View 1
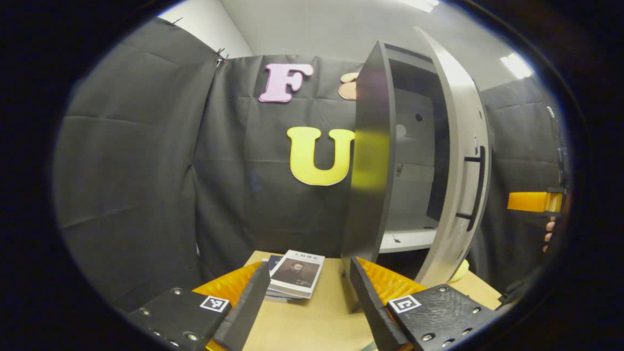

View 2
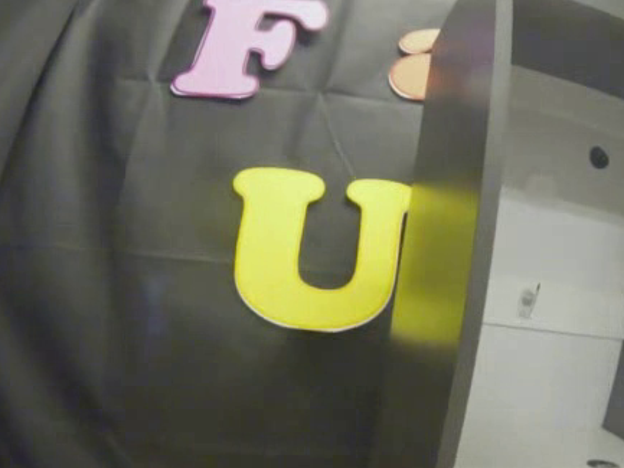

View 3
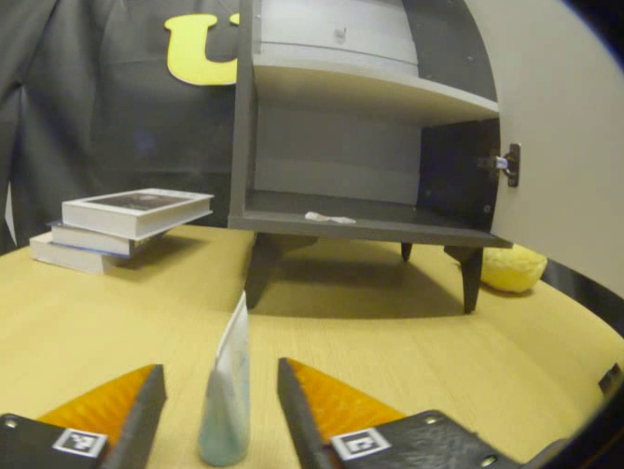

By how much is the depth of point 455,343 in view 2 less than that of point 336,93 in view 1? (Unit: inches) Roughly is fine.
23 in
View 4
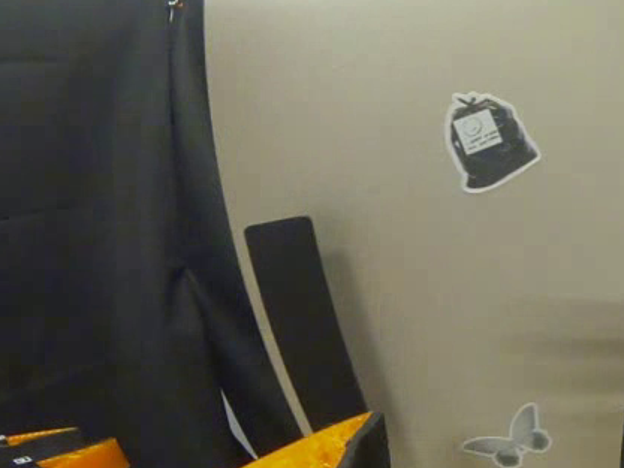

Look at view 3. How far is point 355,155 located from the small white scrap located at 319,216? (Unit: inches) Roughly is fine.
about 12 in
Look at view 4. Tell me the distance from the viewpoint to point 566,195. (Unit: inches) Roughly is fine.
about 8 in
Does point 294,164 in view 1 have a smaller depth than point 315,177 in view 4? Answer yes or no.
no
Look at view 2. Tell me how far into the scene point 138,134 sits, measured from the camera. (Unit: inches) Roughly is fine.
about 35 in
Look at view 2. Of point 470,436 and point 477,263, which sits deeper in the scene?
point 470,436
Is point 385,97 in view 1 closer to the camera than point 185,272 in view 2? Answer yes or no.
yes
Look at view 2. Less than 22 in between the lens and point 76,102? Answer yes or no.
no
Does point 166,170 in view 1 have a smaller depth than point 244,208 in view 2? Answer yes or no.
yes
